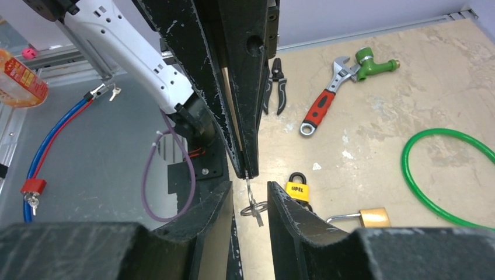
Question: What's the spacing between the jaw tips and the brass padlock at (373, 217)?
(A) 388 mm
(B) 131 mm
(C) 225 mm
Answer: A

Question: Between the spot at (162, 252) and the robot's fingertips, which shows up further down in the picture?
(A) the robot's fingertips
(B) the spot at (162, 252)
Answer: B

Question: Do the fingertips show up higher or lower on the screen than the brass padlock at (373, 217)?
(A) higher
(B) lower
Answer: A

